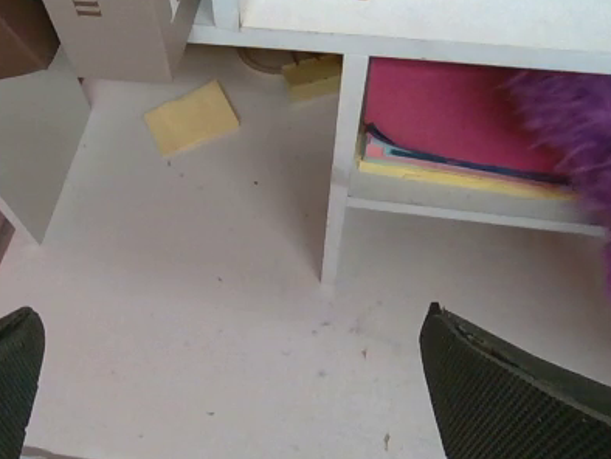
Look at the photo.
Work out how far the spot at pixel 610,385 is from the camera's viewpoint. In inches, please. It's about 17.3 inches away.
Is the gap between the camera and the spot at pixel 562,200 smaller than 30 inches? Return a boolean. True
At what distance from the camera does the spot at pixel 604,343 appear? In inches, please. Roughly 17.9 inches from the viewpoint.
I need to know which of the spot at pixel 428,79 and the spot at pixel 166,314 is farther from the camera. The spot at pixel 166,314 is the more distant one.
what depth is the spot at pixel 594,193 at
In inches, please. About 12.9 inches from the camera.
